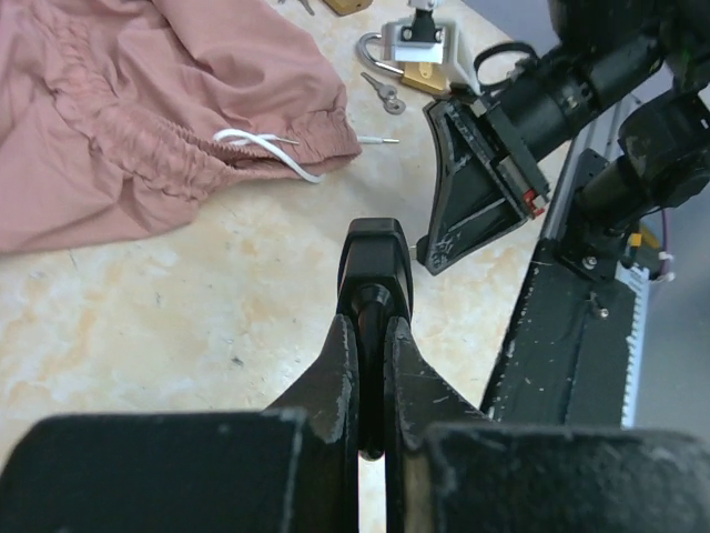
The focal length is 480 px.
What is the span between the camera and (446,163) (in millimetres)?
328

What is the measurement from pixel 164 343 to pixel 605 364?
0.361 meters

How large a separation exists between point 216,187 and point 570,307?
32.6 cm

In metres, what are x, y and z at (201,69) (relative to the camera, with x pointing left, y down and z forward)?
(0.126, -0.161, 0.396)

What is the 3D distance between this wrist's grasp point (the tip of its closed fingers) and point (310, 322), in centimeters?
19.5

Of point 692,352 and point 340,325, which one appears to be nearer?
point 340,325

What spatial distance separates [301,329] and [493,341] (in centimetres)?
16.2

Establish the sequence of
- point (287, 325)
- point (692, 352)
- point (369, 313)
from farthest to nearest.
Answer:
1. point (692, 352)
2. point (287, 325)
3. point (369, 313)

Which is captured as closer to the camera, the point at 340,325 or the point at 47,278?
the point at 340,325

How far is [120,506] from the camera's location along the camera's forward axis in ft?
0.102

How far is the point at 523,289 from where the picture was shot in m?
0.436

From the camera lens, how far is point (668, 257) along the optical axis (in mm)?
522

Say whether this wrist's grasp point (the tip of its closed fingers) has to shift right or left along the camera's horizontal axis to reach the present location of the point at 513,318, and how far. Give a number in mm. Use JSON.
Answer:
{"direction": "right", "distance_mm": 133}

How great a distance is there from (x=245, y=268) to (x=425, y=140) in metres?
0.239

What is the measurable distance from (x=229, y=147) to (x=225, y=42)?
115mm

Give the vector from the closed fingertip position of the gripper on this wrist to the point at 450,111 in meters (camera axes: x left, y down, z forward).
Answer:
(-0.055, -0.119, 0.156)

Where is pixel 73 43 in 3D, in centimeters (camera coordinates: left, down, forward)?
(19.0, -15.0, 32.8)

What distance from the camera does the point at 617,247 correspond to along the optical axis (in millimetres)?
487

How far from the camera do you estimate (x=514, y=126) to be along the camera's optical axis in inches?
12.17

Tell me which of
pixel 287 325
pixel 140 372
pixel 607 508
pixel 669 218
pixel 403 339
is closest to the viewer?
pixel 607 508

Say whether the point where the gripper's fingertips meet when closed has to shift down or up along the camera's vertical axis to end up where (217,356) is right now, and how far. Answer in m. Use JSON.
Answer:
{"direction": "down", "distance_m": 0.038}

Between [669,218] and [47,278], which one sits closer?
[47,278]

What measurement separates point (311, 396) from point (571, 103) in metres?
0.294

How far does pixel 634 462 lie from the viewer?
0.031 m

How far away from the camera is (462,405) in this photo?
0.079 m

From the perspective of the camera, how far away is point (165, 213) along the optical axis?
0.320 m

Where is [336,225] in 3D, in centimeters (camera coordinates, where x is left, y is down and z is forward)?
(1.4, -3.3, 38.8)
